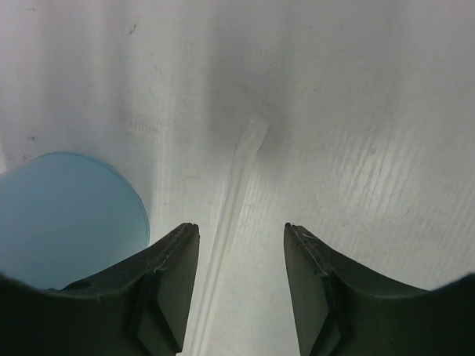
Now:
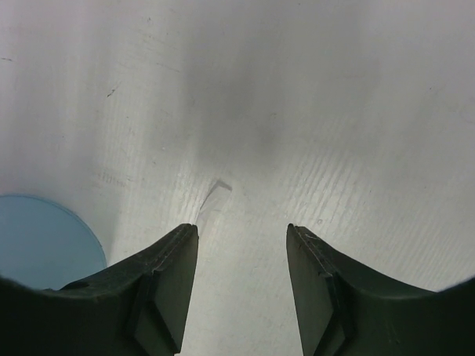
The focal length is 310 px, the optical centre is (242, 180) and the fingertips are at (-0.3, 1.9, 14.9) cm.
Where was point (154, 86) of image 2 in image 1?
[175, 14]
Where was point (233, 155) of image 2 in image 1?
[267, 82]
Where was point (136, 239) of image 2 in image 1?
[174, 189]
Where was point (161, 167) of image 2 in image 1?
[191, 106]
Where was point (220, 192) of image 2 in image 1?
[256, 126]
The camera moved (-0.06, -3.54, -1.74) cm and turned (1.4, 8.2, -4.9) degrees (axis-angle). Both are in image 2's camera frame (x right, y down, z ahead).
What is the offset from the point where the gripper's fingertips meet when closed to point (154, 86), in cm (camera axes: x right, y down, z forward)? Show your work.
Same point in image 1: (175, 14)
Lens distortion: small
Without the rotation = (175, 14) rotated by (-1.4, -8.2, 4.9) degrees = (143, 10)
Shift in y = 10 - 86 = -76 px
Pixels from centre = 10 - 180 = -170 px
Depth = (focal length * move down - pixels from centre * move ahead) / shift = (310 * (-3.54) - (-170) * (-1.74)) / (-76) = (-1097.4 - 295.8) / (-76) = -1393.2 / (-76) = 18.3 cm
Right of the camera = (x - centre x) * depth / focal length = (154 - 242) * 18.3 / 310 = -5.2 cm
Down from the camera = (y - centre y) * depth / focal length = (86 - 180) * 18.3 / 310 = -5.5 cm
From the fingertips = (right, down, depth) - fingertips = (-5.2, -5.5, 18.3) - (-0.3, 1.9, 14.9) = (-4.9, -7.4, 3.4) cm
Is that point where the fingertips would close? no
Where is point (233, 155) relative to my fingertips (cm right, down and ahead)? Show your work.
Same point in image 1: (267, 82)
Lens distortion: small
Without the rotation = (267, 82) rotated by (-1.4, -8.2, 4.9) degrees = (230, 91)
Shift in y = 91 - 155 = -64 px
Pixels from centre = 91 - 180 = -89 px
Depth = (focal length * move down - pixels from centre * move ahead) / shift = (310 * (-3.54) - (-89) * (-1.74)) / (-64) = (-1097.4 - 154.86) / (-64) = -1252.26 / (-64) = 19.6 cm
Right of the camera = (x - centre x) * depth / focal length = (233 - 242) * 19.6 / 310 = -0.6 cm
Down from the camera = (y - centre y) * depth / focal length = (155 - 180) * 19.6 / 310 = -1.6 cm
From the fingertips = (right, down, depth) - fingertips = (-0.6, -1.6, 19.6) - (-0.3, 1.9, 14.9) = (-0.3, -3.5, 4.7) cm
Is that point where the fingertips would close? no
